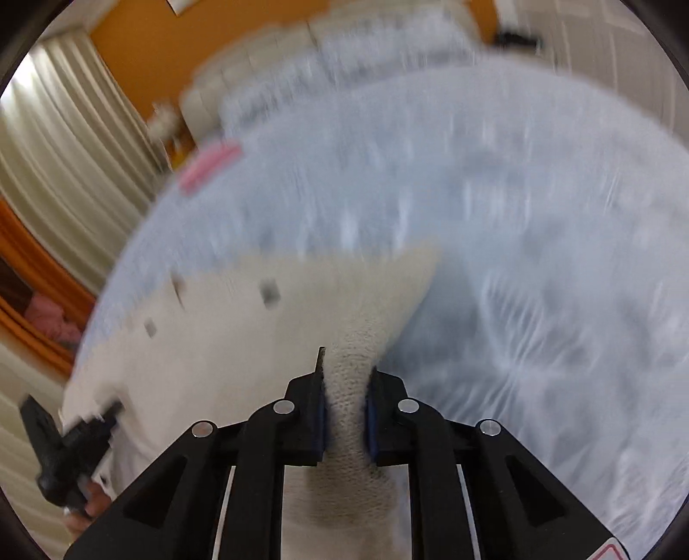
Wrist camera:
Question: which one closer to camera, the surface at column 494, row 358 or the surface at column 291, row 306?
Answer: The surface at column 494, row 358.

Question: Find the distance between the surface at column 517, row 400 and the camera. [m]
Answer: 0.133 m.

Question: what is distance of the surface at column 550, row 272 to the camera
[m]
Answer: 0.170 m.

